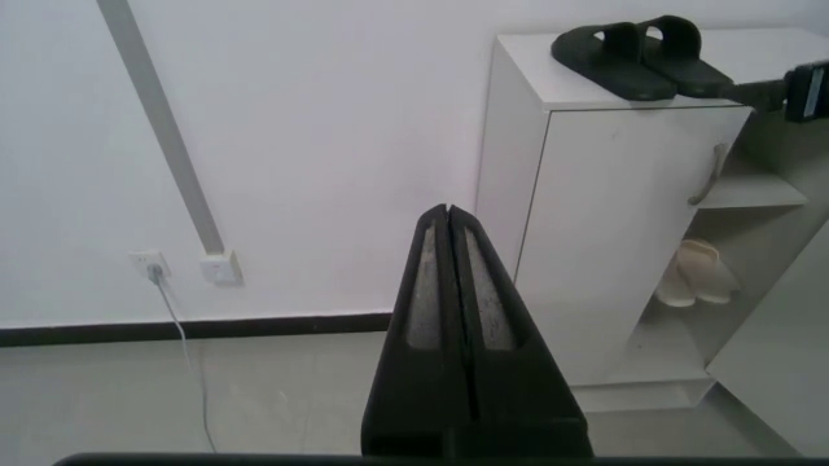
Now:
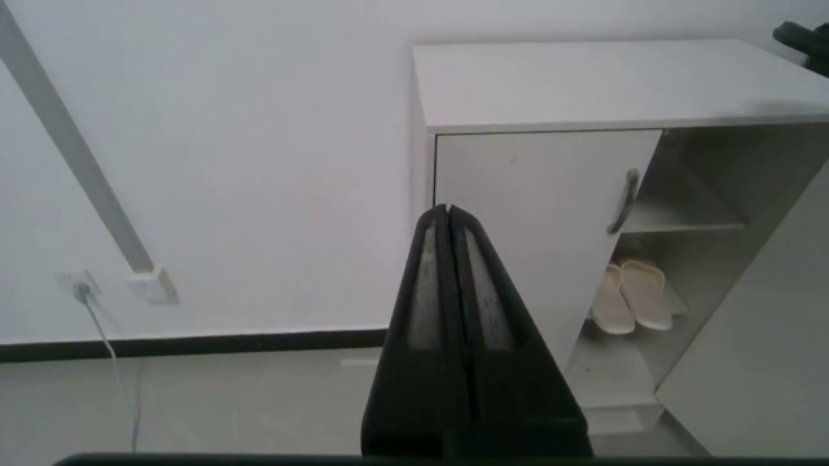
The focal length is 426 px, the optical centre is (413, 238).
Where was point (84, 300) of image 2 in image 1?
[157, 282]
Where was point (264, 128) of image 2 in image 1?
[347, 115]
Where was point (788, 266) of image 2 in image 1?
out of view
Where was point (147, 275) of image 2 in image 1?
[219, 256]
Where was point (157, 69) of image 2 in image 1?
[254, 58]
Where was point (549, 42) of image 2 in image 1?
hidden
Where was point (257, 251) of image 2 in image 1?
[325, 234]
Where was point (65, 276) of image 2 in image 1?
[140, 258]
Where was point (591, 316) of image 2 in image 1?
[657, 290]
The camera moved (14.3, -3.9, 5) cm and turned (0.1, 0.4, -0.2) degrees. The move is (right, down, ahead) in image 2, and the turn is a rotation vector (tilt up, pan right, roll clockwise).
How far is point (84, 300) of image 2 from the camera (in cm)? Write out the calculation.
In image 1: (157, 282)
Lens distortion: small
Without the rotation = (157, 282) rotated by (-0.1, -0.4, 0.2) degrees = (153, 282)
Shift in x = 153 − 84 = 69 px
Pixels from centre = 153 − 413 = -260 px
Depth = (focal length × move right − pixels from centre × move ahead) / shift = (426 × 14.3 − (-260) × 5) / 69 = (6091.8 − (-1300)) / 69 = 7391.8 / 69 = 107.1 cm
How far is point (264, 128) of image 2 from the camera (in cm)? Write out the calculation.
In image 1: (347, 115)
Lens distortion: small
Without the rotation = (347, 115) rotated by (-0.1, -0.4, 0.2) degrees = (344, 115)
Shift in x = 344 − 264 = 80 px
Pixels from centre = 344 − 413 = -69 px
Depth = (focal length × move right − pixels from centre × move ahead) / shift = (426 × 14.3 − (-69) × 5) / 80 = (6091.8 − (-345)) / 80 = 6436.8 / 80 = 80.5 cm
